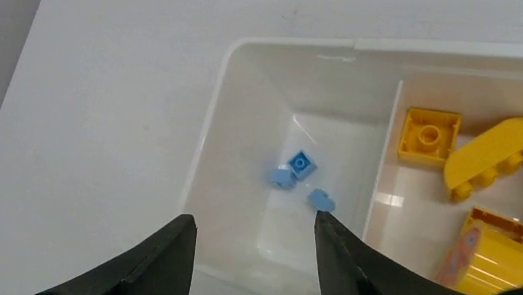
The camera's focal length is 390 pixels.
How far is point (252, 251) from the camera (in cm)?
30.2
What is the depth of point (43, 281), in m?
0.389
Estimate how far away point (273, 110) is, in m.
0.295
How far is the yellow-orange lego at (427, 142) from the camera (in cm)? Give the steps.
Real span: about 3.4 cm
Edge pixels: (422, 163), (435, 111)
Span in the image = sqrt((435 - 422)^2 + (163 - 111)^2) = 54 px
Distance from the camera = focal length * real span / span in the image = 390 * 3.4 / 54 = 24.6 cm
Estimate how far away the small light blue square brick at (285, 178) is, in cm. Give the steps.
Real span: about 2.0 cm
Edge pixels: (269, 178), (295, 178)
Span in the image = 295 - 269 = 26 px
Distance from the camera = focal length * real span / span in the image = 390 * 2.0 / 26 = 30.0 cm
